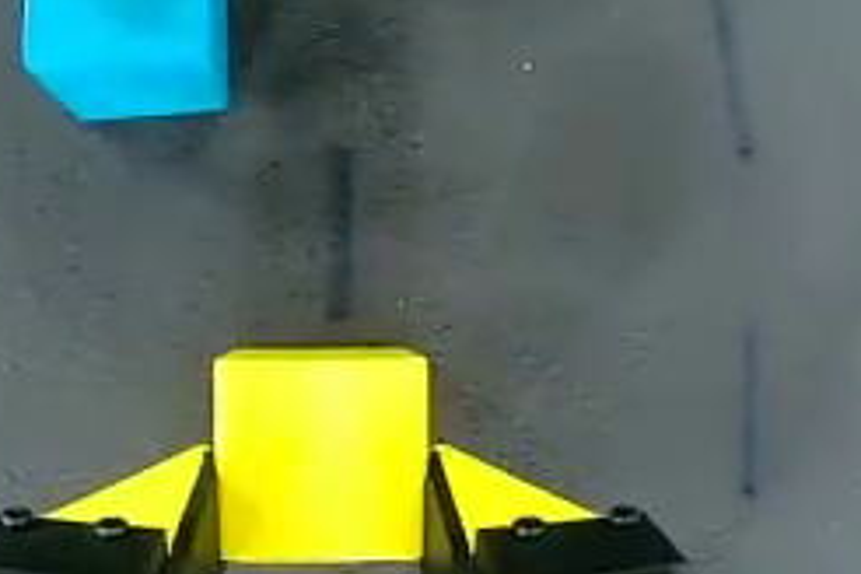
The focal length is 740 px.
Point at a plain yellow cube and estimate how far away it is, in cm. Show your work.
Pixel: (320, 425)
Edges: (215, 455), (425, 455)
Span in pixels = 425 - 215 = 210 px
Physical span ≈ 2.9 cm
Depth = focal length · physical span / span in pixels = 740 · 2.9 / 210 = 10.2 cm
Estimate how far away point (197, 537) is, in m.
0.082
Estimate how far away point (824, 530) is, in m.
0.124
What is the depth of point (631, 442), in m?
0.127
